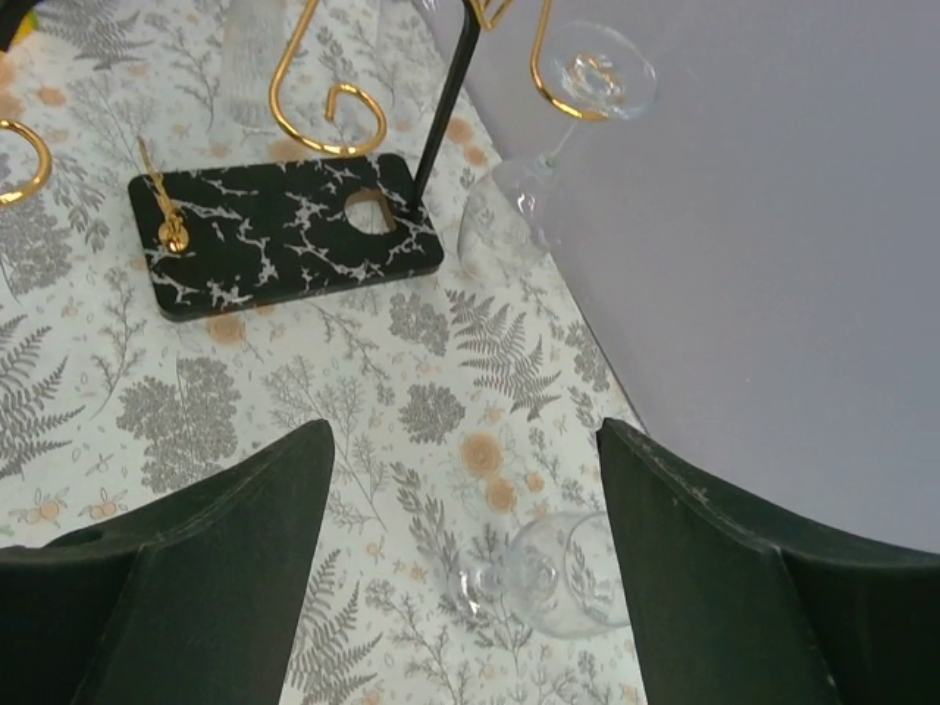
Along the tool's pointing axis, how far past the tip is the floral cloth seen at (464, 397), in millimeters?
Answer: 244 mm
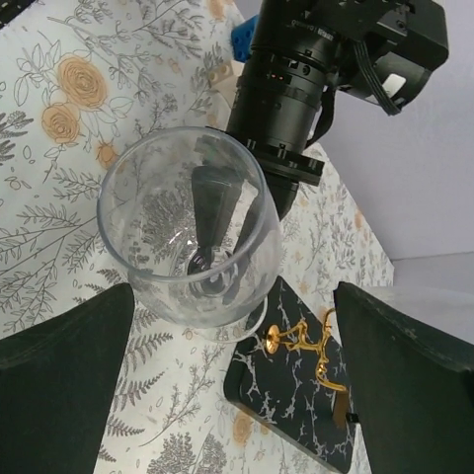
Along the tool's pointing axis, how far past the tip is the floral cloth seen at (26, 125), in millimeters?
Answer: 136 mm
